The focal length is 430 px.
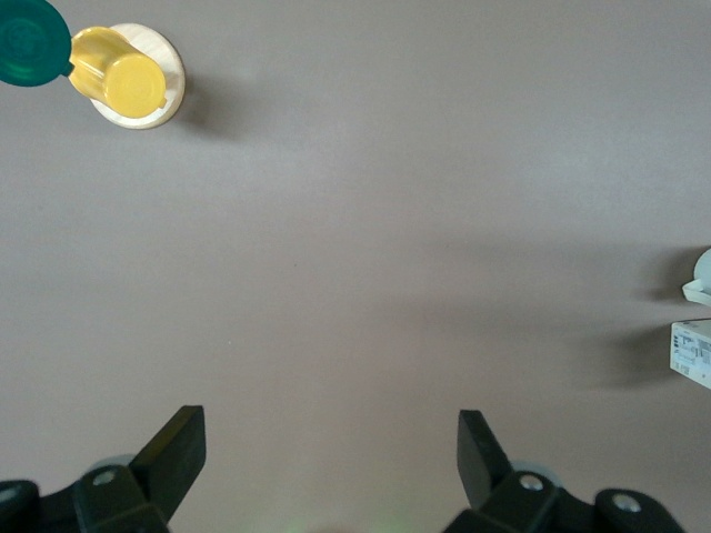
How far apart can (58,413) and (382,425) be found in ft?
1.662

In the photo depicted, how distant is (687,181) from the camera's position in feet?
1.913

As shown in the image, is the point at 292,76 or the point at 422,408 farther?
the point at 422,408

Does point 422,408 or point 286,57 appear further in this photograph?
point 422,408

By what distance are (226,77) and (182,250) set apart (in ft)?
0.805

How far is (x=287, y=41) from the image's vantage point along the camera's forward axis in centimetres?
56.1

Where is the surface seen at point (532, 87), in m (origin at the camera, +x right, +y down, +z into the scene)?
(0.230, -0.243, 0.565)

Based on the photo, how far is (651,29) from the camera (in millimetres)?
549

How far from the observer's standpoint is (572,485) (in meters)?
0.672

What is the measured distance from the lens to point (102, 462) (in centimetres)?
68.1

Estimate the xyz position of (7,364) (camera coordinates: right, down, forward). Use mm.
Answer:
(-538, 143, 653)

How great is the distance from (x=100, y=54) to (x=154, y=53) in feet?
0.478

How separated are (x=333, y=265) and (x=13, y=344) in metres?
0.503

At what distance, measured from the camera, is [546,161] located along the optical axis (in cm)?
58.2

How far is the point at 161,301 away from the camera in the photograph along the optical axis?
2.069 ft

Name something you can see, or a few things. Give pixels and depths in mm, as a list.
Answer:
- yellow cup (119,79): 429 mm

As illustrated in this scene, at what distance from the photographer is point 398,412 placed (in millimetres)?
656

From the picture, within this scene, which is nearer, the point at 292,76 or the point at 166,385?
the point at 292,76
